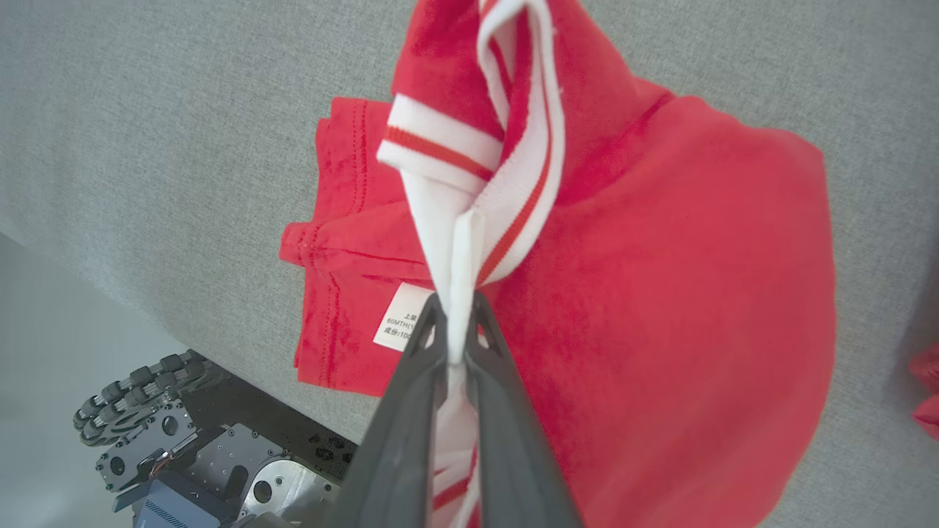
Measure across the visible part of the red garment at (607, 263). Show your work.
Physical span ≈ 26.8 cm
Edges: (293, 263), (832, 263)
Span in pixels = 832 - 293 = 539 px
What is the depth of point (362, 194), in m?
0.186
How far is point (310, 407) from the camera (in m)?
0.214
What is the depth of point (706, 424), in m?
0.164
